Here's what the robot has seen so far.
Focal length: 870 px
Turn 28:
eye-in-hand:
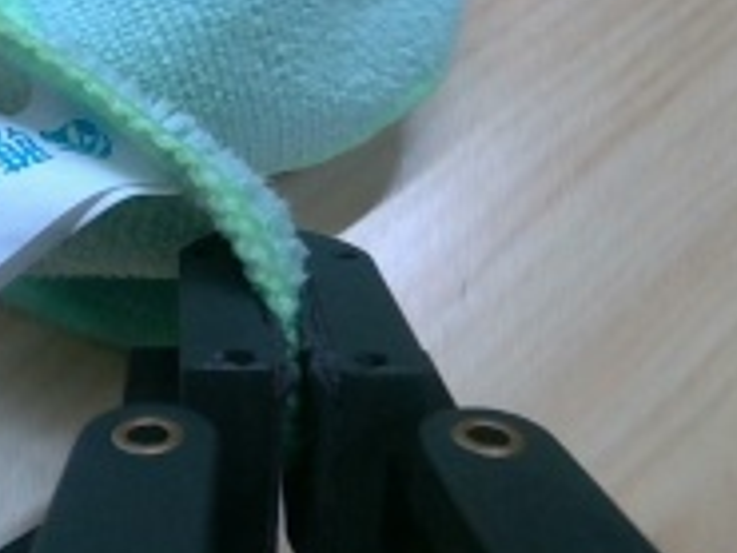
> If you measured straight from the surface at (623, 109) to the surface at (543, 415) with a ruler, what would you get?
About 7.8 centimetres apart.
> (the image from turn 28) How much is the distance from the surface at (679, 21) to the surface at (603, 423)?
Somewhere around 10.8 centimetres.
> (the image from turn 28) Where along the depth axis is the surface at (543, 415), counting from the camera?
Roughly 16.3 centimetres from the viewpoint.
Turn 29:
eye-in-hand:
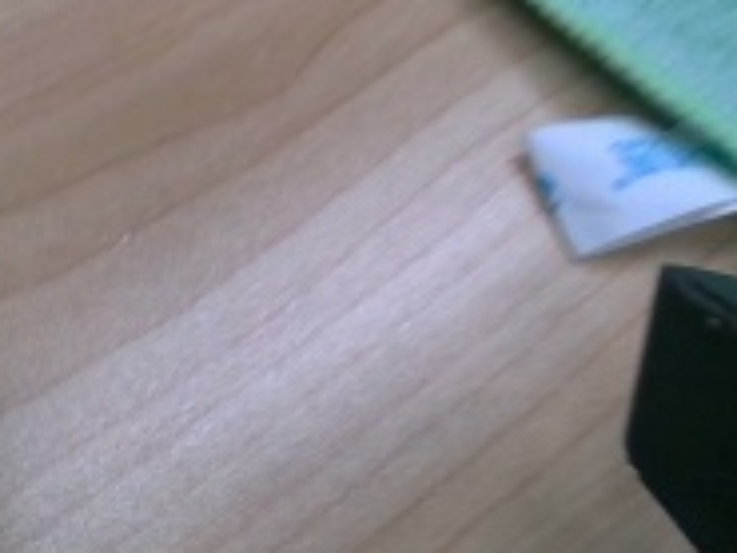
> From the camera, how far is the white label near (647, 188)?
13.1 centimetres, roughly.
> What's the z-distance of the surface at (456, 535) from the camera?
Maybe 10.9 centimetres.
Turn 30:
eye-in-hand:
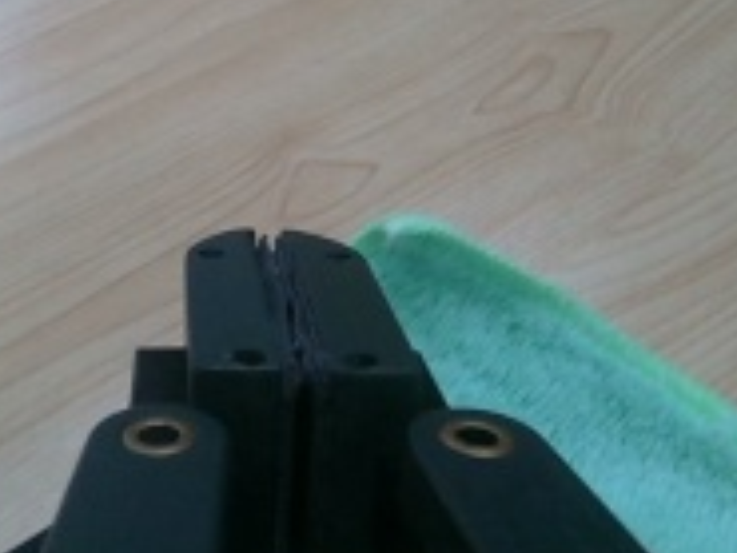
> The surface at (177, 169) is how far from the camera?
21.1 centimetres.
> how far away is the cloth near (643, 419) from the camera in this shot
About 18.6 centimetres.
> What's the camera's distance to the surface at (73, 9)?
23.8 centimetres, roughly.
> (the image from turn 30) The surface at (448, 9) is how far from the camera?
Roughly 27.1 centimetres from the viewpoint.
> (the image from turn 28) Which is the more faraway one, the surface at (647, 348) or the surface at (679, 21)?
The more distant is the surface at (679, 21).
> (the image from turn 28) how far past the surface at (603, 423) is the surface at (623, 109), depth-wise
Something like 4.0 centimetres.
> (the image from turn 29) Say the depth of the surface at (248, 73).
I'd estimate 13.7 centimetres.
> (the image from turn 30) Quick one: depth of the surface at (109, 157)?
Estimated at 20.9 centimetres.
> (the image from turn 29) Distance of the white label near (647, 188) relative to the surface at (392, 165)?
Approximately 3.6 centimetres.
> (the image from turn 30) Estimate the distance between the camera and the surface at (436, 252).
It's about 18.0 centimetres away.
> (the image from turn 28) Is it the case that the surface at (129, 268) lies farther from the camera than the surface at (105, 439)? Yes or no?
Yes.
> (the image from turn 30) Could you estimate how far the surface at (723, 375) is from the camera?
Somewhere near 21.1 centimetres.
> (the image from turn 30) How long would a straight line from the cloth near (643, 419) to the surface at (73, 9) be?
Around 18.1 centimetres.
